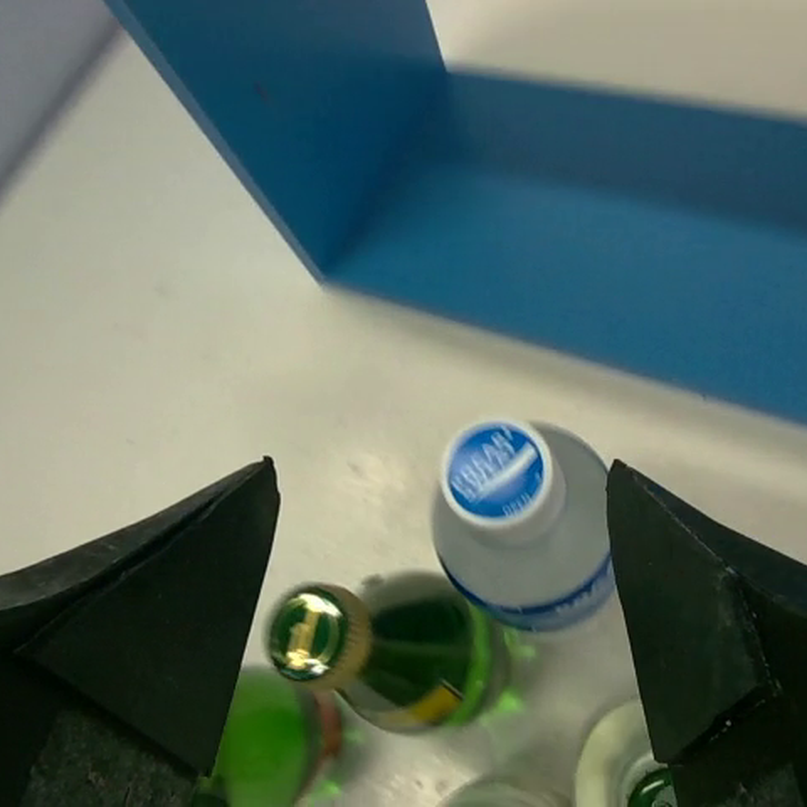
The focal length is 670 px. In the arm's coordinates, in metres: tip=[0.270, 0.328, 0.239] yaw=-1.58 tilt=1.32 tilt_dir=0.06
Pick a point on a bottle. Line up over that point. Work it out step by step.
Bottle: pixel (522, 538)
Where the gripper would land: (461, 504)
Offset right in the picture ≈ 0.012 m
Offset up in the picture ≈ -0.006 m
Picture right, in the arm's axes = (cos(yaw), sin(yaw)) = (cos(-1.58), sin(-1.58)) = (-0.009, -1.000)
Picture up, in the arm's axes = (-sin(yaw), cos(yaw)) = (1.000, -0.009)
Move = offset right × picture right + offset up × picture up = 0.012 × (-0.009, -1.000) + (-0.006) × (1.000, -0.009) = (-0.006, -0.012) m
Goal = tip + move = (0.270, 0.328) + (-0.006, -0.012) = (0.264, 0.316) m
Distance to move = √((-0.006)² + (-0.012)²) = 0.013 m
Lined up before moving (within 0.02 m)? 0.013 < 0.02, so yes
